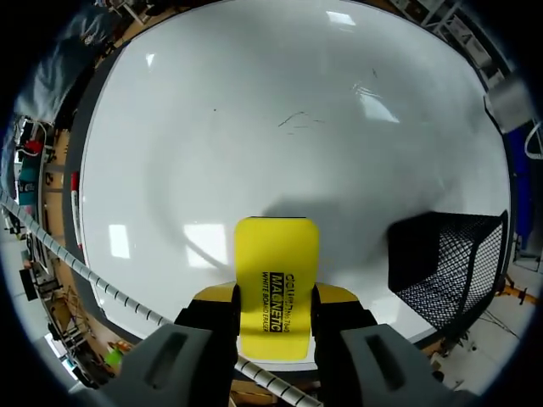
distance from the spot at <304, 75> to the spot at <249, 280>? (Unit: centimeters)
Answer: approx. 18.6 cm
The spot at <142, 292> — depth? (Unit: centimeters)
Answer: approx. 15.6 cm
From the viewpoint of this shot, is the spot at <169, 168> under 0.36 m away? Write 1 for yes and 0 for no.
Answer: 1
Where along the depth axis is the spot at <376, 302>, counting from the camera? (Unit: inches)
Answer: approx. 5.6 in
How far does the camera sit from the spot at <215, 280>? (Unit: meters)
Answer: approx. 0.150 m
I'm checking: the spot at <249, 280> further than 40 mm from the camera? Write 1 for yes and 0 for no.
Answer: 1
